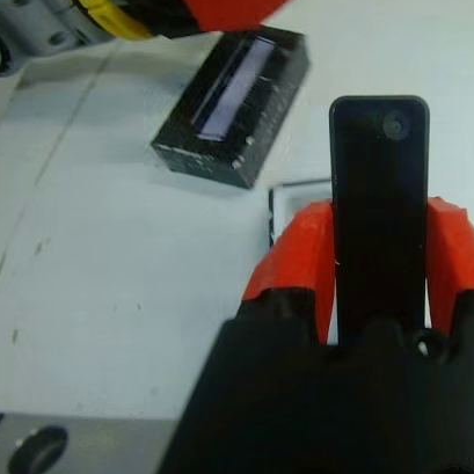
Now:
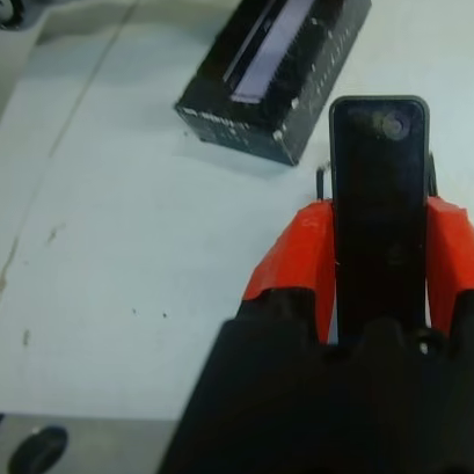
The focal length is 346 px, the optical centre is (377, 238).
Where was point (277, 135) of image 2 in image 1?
[236, 165]
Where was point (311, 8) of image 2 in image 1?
[261, 68]
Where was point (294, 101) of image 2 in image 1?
[249, 139]
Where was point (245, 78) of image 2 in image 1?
[208, 121]
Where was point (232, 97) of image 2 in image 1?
[198, 136]
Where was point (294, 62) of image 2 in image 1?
[249, 109]
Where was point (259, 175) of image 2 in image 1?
[220, 196]
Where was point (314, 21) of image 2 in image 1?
[264, 78]
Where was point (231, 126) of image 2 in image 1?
[198, 158]
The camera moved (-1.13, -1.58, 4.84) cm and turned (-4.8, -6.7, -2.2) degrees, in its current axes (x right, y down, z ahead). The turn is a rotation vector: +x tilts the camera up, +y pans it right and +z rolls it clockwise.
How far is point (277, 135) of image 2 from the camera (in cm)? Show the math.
Match in image 1: (236, 165)
Lens distortion: small
Corrected for the turn = (236, 165) rotated by (4.8, 6.7, 2.2) degrees = (282, 133)
Parallax in x = 282 - 277 = 5 px, too small to triangulate
Depth ~ 15.1 cm
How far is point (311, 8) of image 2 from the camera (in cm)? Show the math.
Match in image 1: (261, 68)
Lens distortion: small
Corrected for the turn = (261, 68) rotated by (4.8, 6.7, 2.2) degrees = (307, 33)
Parallax in y = 33 - 8 = 25 px
Pixels from centre = 33 - 238 = -205 px
Depth = (focal length * move down - pixels from centre * move ahead) / parallax = (346 * (-1.58) - (-205) * 4.84) / 25 = (-546.68 - (-992.2)) / 25 = 445.52 / 25 = 17.8 cm
